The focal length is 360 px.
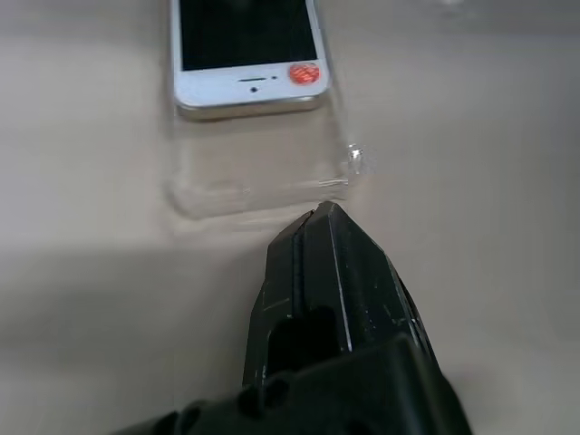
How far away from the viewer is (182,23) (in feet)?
0.399

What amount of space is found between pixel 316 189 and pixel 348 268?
0.051 m

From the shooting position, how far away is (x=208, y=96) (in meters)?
0.113

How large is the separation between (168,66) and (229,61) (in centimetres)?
2.6

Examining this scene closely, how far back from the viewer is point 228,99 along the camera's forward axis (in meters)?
0.114

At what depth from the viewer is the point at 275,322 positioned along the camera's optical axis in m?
0.063

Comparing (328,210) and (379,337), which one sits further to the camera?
(328,210)

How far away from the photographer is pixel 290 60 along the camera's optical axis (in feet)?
0.400

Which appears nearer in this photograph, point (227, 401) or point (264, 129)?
point (227, 401)

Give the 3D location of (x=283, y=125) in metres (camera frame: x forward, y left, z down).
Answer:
(0.119, 0.002, -0.031)

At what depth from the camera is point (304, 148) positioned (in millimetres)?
117

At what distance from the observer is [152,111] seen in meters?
0.121

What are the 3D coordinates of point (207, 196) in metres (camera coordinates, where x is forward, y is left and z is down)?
(0.108, 0.025, -0.007)

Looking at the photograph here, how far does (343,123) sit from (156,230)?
2.75 inches

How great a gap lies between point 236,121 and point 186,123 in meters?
0.016

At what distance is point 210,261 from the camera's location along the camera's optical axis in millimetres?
105

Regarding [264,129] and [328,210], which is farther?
[264,129]

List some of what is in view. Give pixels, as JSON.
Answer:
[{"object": "clear case", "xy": [264, 172]}]
